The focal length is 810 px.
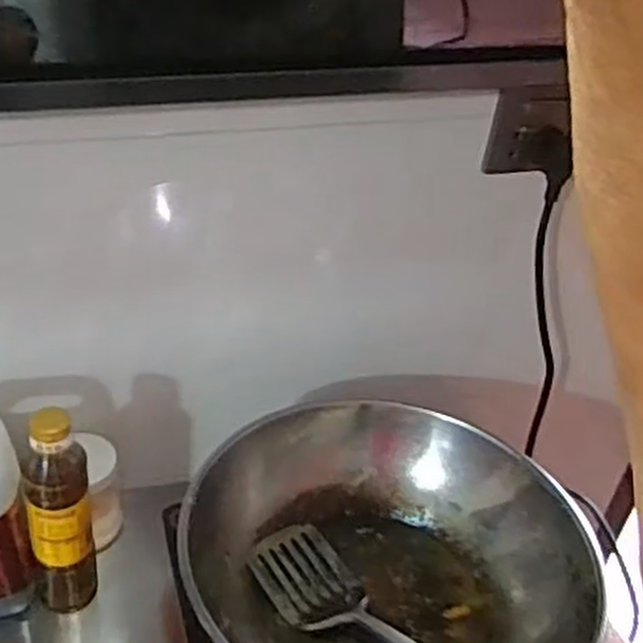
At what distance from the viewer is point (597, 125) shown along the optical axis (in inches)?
8.84

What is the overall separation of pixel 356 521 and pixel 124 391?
0.832 feet

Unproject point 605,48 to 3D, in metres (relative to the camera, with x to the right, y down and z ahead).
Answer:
(0.070, -0.069, 0.212)

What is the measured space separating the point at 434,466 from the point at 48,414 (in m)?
0.321

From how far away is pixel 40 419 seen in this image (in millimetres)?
623

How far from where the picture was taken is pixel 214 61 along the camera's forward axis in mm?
920

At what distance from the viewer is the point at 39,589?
2.386 feet

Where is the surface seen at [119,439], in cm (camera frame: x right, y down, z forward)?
(-20.2, 11.6, 78.5)

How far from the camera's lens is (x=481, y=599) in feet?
2.320

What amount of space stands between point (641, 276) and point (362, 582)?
54.1cm

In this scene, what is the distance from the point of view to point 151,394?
2.587 feet

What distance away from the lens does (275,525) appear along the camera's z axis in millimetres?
736

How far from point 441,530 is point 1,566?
0.398 metres

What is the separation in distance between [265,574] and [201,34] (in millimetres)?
589

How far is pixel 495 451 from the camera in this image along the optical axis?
73.1cm

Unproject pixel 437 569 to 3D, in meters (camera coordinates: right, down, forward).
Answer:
(0.098, 0.217, 0.731)

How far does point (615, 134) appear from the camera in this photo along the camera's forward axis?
0.220 metres
